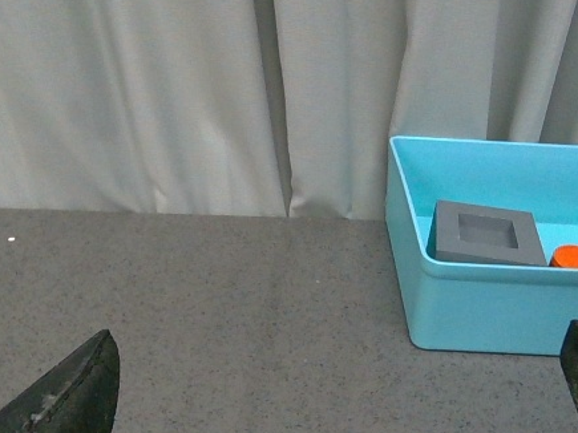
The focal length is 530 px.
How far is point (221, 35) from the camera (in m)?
0.53
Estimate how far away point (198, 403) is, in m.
0.41
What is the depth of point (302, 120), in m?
0.56
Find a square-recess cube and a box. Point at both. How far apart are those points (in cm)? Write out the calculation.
Square-recess cube: at (477, 234), depth ≈ 48.6 cm
Box: at (463, 304), depth ≈ 42.8 cm
Offset across the image ≈ 6.7 cm
Depth offset = 48.6 - 42.8 = 5.8 cm
Distance = sqrt(offset across the image^2 + depth offset^2) = sqrt(6.7^2 + 5.8^2) = 8.9 cm
